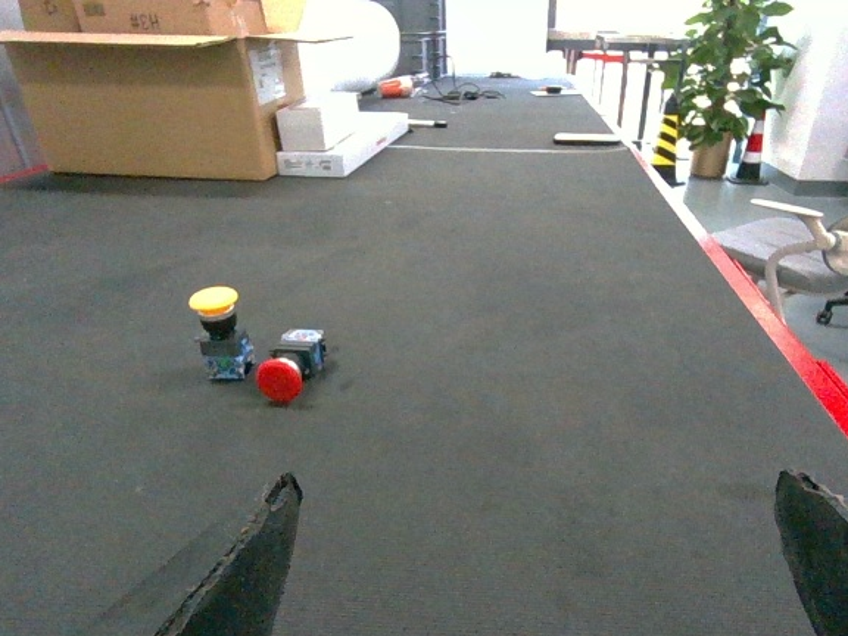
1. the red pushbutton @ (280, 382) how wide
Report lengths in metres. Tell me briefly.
Best guess: 0.038 m.
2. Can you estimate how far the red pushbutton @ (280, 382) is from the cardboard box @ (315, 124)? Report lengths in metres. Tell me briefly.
About 0.824 m.
